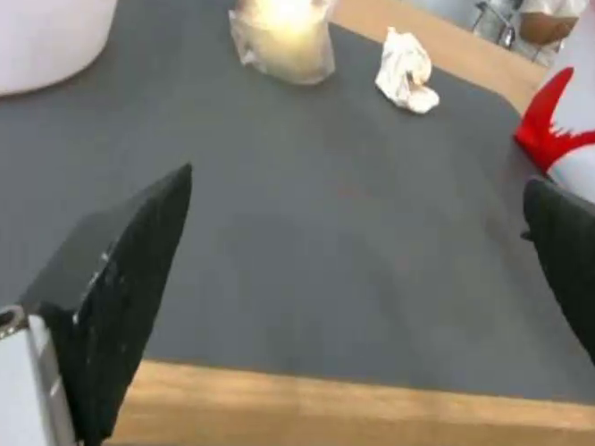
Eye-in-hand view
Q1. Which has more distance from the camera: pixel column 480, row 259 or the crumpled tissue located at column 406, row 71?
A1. It would be the crumpled tissue located at column 406, row 71.

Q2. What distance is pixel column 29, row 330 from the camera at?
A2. Looks like 7.5 cm.

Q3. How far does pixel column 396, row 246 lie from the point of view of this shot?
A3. 27.4 cm from the camera.

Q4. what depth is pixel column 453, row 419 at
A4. Estimated at 20.8 cm.

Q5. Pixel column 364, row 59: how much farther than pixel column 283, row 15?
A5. Roughly 13.3 cm farther from the camera.

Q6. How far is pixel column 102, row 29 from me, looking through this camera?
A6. Its depth is about 26.5 cm.

